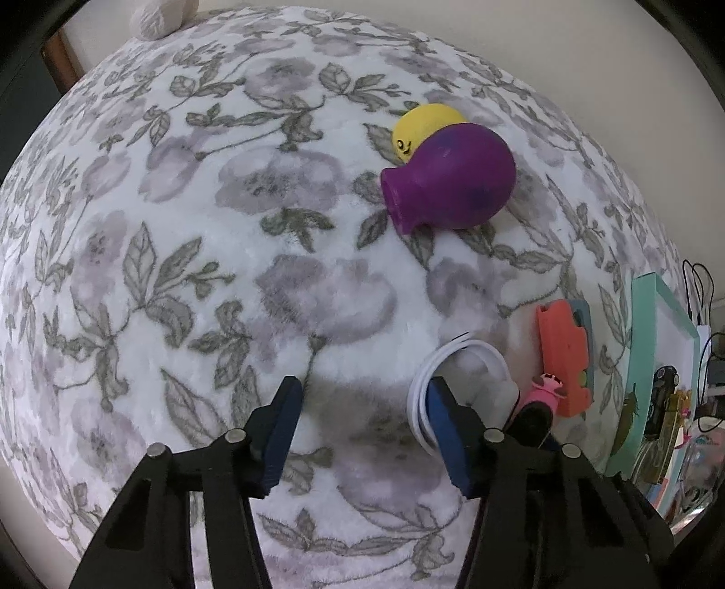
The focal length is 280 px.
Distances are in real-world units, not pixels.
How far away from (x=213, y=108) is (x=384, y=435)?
0.246 meters

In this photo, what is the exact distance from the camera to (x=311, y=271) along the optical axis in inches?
5.24

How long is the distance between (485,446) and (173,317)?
14.8 cm

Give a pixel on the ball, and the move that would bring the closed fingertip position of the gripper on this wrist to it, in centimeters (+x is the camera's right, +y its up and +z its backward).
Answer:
(426, 125), offset (3.3, 12.9, 1.5)

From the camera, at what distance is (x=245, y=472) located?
65mm

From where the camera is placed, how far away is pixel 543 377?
0.350 ft

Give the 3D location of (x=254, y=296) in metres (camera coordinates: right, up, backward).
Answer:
(-0.052, 0.007, -0.127)

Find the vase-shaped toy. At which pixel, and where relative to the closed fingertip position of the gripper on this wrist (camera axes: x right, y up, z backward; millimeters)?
(449, 181), offset (38, 90, 25)

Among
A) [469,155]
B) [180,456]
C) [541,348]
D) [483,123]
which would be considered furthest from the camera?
[483,123]

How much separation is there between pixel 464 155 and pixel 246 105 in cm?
16.0

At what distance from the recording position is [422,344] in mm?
134

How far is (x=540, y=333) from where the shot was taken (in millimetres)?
143

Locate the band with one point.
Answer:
(453,363)

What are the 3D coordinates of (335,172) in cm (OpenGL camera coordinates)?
(-1.5, 7.9, -14.5)

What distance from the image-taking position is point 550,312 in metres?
0.131

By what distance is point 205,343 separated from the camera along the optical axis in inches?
4.73

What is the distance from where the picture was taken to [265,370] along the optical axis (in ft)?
0.401

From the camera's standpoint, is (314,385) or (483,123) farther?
(483,123)

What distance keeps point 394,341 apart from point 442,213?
6.5 centimetres

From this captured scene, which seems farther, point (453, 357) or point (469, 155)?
point (453, 357)
